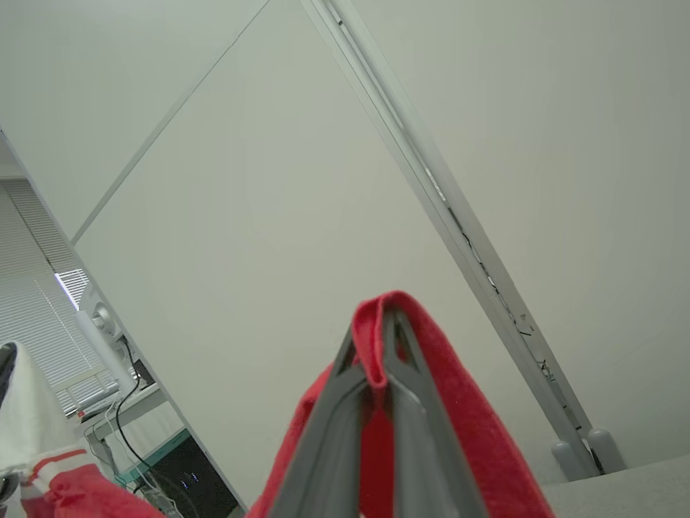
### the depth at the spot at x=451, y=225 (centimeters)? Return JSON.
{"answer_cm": 59.6}

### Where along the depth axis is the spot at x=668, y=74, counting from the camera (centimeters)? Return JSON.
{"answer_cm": 42.9}

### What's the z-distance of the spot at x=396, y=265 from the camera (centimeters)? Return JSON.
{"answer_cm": 64.5}

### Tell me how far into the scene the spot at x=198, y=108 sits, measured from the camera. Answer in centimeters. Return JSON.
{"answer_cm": 72.3}

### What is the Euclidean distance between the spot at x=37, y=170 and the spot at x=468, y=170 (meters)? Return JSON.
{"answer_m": 1.077}

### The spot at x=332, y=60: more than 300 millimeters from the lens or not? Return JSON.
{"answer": true}

